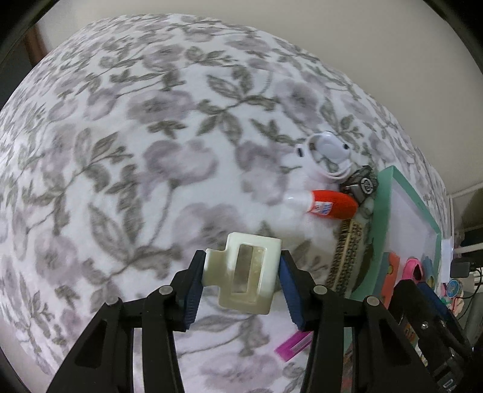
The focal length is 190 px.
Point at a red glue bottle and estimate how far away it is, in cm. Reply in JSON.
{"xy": [319, 202], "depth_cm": 15.3}
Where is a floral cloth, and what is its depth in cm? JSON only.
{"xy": [150, 139], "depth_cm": 15.4}
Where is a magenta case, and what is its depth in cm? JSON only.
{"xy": [301, 339], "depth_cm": 13.2}
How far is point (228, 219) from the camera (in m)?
0.15
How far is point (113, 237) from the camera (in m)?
0.13
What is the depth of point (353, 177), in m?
0.18
